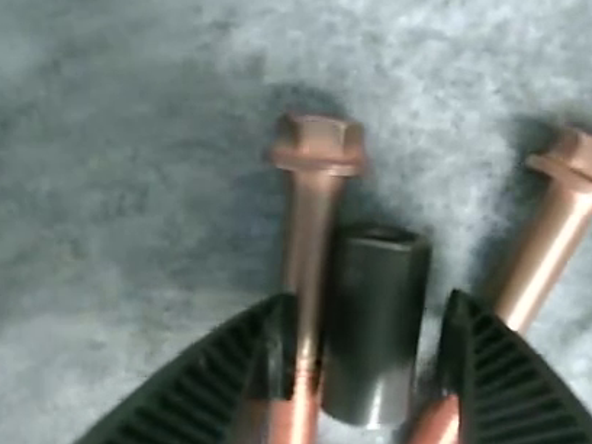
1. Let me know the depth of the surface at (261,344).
~4.2 inches.
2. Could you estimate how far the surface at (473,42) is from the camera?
~4.6 inches.
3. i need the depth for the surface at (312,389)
~4.7 inches.
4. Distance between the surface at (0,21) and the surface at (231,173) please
~2.0 inches.
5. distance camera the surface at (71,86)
~4.9 inches.
